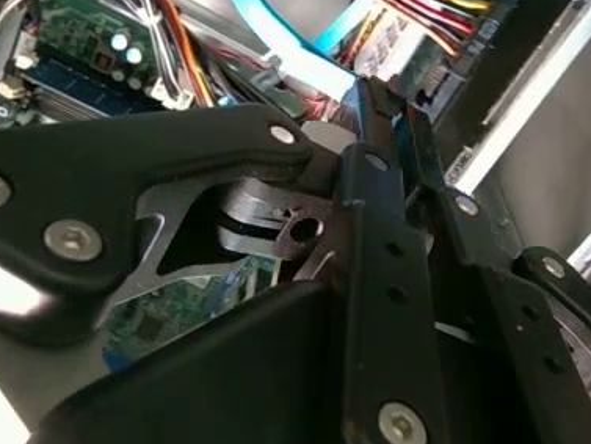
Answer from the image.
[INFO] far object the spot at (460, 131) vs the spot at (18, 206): The spot at (460, 131)
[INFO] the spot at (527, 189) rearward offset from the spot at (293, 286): 18.9 centimeters
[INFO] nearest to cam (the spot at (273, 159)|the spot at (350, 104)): The spot at (273, 159)
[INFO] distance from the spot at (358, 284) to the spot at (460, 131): 11.6 centimeters
